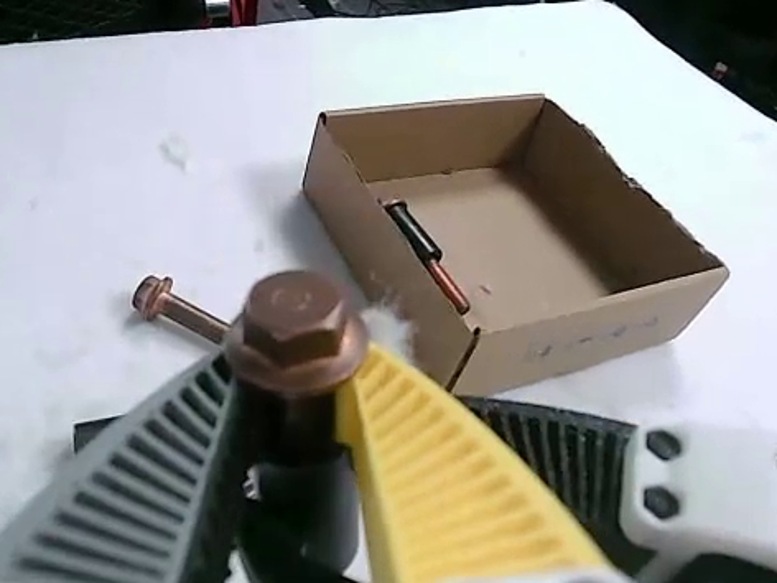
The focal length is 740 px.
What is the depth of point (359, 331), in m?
0.118
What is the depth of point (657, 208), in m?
0.378
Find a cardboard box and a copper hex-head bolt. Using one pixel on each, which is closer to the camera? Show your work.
Cardboard box: pixel (580, 274), depth ≈ 39.0 cm
Copper hex-head bolt: pixel (298, 341), depth ≈ 11.1 cm
Depths: 11.1 < 39.0
Closer to the camera: copper hex-head bolt
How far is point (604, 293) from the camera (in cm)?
38.4
